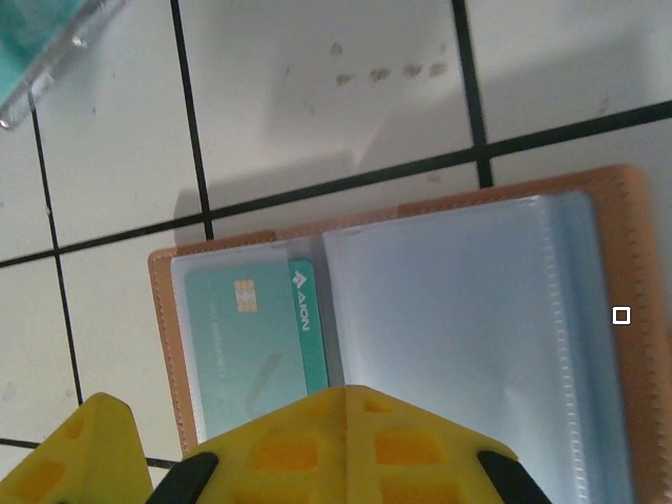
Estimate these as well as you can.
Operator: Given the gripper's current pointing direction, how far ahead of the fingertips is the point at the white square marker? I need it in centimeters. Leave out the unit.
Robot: 1.4
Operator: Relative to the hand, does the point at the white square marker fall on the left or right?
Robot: right
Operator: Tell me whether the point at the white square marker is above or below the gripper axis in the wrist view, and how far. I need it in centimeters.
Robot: up 1.6
